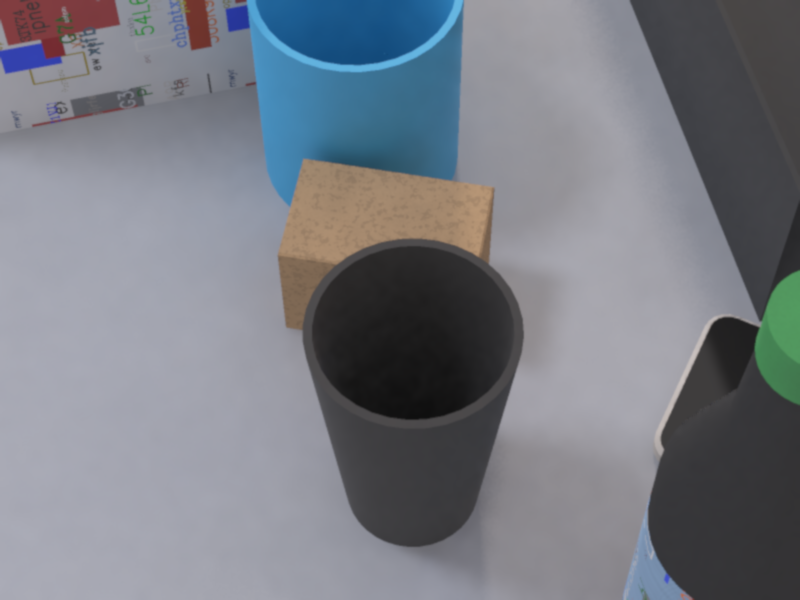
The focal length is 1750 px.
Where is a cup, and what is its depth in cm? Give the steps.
Pixel: (412, 364)
Opposite edges: (306, 359), (501, 418)
Size in the image = √((501 - 306)² + (418 - 359)²) = 204 px
Physical size ≈ 6.7 cm
Distance from the camera = focal length · physical size / size in the image = 1750 · 6.7 / 204 = 57.5 cm
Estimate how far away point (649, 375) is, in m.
0.673
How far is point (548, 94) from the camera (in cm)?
74.5
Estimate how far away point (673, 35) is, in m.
0.720
